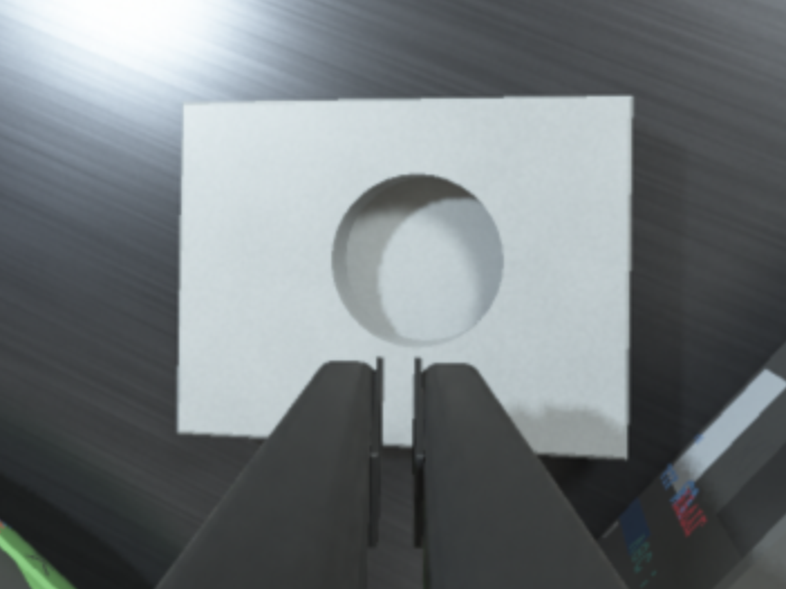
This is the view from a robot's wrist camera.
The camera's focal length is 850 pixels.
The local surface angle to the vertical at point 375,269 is 90 degrees.
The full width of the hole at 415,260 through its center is 0.026 m.
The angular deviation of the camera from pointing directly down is 11 degrees.
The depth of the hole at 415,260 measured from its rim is 0.009 m.
